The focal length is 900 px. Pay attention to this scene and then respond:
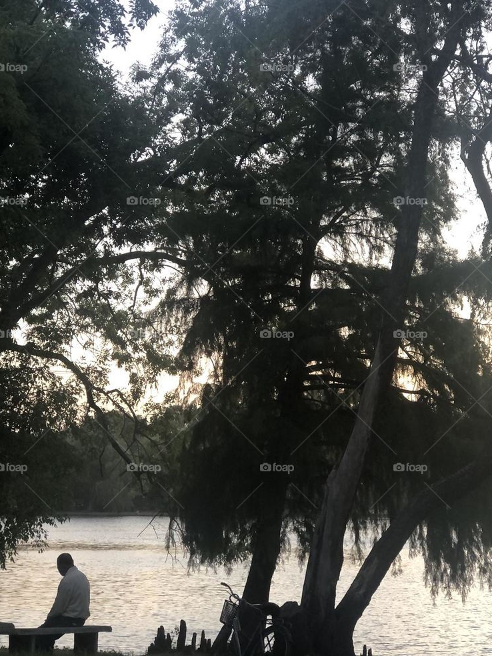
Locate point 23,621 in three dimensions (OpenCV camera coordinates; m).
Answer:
(-6.30, 8.29, 25.95)

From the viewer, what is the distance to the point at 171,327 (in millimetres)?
18202

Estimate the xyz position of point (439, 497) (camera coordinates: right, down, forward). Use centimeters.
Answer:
(277, 243, 1296)

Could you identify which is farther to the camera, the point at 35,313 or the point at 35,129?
the point at 35,313

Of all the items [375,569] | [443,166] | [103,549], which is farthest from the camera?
[103,549]

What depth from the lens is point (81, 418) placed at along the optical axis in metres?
17.2

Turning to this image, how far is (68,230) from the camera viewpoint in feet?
41.2

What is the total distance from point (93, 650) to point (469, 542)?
791cm

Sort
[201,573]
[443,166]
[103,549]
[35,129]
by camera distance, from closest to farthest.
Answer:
[35,129] → [443,166] → [201,573] → [103,549]

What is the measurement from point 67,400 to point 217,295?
339 cm

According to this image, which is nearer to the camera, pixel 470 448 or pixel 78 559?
pixel 470 448

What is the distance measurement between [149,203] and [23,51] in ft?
10.8

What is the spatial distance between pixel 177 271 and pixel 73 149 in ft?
20.2

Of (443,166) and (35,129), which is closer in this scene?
(35,129)

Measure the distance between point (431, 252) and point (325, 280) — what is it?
7.00ft

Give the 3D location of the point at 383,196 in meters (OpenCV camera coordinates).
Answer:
(2.49, -2.40, 16.31)

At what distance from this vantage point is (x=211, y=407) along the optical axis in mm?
17553

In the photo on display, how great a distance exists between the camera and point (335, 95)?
51.1ft

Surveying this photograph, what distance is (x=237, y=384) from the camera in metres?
17.2

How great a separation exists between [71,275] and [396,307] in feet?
17.3

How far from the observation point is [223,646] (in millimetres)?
11734

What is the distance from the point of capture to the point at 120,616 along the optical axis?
28331mm

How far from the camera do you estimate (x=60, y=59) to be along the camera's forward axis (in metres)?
10.9
